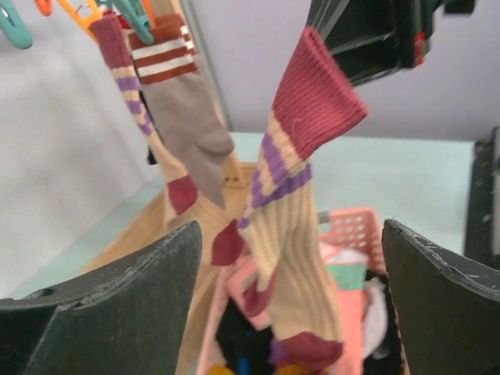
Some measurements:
Operator: If the image were flipped only top to bottom, which side of the striped sock at (319, 109) would the orange clip at (83, 21) be on, right or left?
Robot: left
Operator: If the arm must stay on the far side of the orange clip at (83, 21) from the striped sock at (319, 109), which side of the orange clip at (83, 21) should it be on, left or right?
Robot: left
Operator: If a lamp at the camera lit two equally pale objects, which would get more light, the striped sock at (319, 109) or the orange clip at (83, 21)?
Robot: the striped sock
Operator: Suppose the striped sock at (319, 109) and the orange clip at (83, 21) were aligned directly in front of the lens, one behind the other. Which would hide the other, the striped sock at (319, 109) or the orange clip at (83, 21)?
Robot: the striped sock
